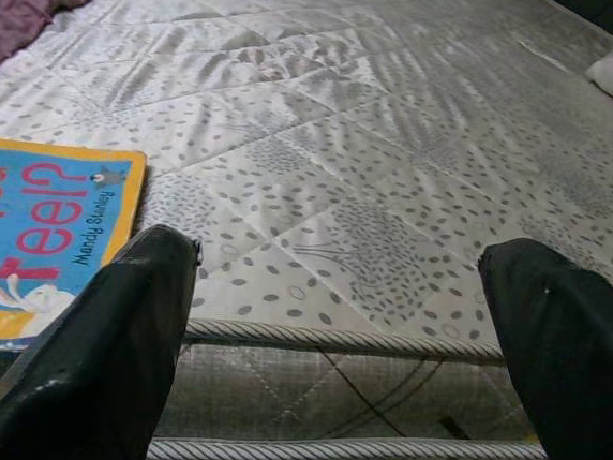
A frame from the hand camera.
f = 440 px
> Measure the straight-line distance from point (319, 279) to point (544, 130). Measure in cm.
41.4 cm
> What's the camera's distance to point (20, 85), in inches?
15.0 in
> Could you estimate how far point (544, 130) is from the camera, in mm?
535 mm
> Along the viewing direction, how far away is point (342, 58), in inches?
23.0 in
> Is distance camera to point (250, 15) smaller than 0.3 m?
No
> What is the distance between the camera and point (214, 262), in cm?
26.9 cm
